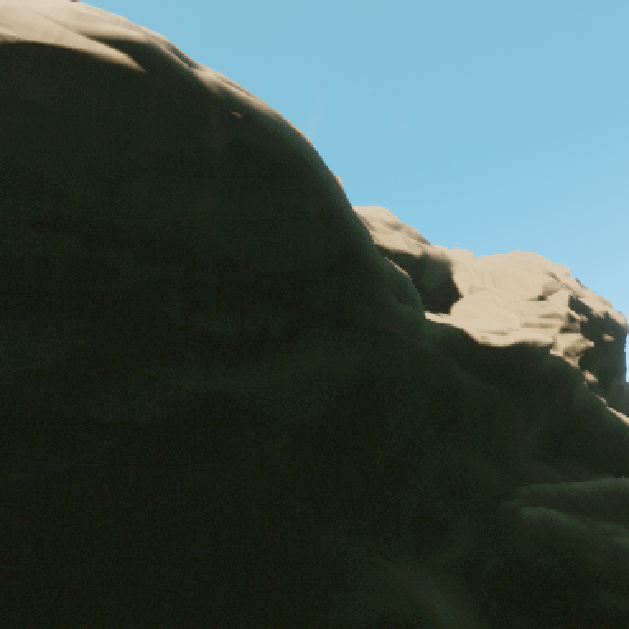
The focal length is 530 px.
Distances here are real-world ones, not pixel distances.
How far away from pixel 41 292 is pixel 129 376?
13.2ft

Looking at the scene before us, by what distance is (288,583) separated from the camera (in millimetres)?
18719

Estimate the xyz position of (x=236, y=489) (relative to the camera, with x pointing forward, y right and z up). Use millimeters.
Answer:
(20544, -2830, -6564)

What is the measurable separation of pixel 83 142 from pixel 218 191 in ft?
20.5

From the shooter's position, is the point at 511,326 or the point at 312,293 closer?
the point at 312,293

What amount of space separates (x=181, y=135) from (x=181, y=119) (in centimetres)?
86

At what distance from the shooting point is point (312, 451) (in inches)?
955

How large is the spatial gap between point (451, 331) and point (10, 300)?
29.8 m

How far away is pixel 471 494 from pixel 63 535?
19.9 metres

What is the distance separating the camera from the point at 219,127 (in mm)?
27345

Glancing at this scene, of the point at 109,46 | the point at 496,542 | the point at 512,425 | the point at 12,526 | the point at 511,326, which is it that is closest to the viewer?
the point at 12,526

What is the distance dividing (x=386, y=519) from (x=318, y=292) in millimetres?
11377

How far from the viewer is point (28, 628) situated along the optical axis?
48.9ft

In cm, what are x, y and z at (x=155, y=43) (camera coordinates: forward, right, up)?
(2648, -775, 1347)

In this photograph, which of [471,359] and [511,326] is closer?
[471,359]

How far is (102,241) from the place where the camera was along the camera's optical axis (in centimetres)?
2077

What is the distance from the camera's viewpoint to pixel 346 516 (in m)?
22.7

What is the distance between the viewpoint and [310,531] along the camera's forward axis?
67.2 ft

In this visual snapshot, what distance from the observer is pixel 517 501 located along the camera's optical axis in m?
26.5

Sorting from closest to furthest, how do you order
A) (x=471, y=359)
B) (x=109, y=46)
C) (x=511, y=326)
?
1. (x=109, y=46)
2. (x=471, y=359)
3. (x=511, y=326)

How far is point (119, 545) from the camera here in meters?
16.6

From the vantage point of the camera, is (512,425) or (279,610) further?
(512,425)

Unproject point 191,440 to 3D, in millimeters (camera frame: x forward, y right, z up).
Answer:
(20472, -4466, -4663)
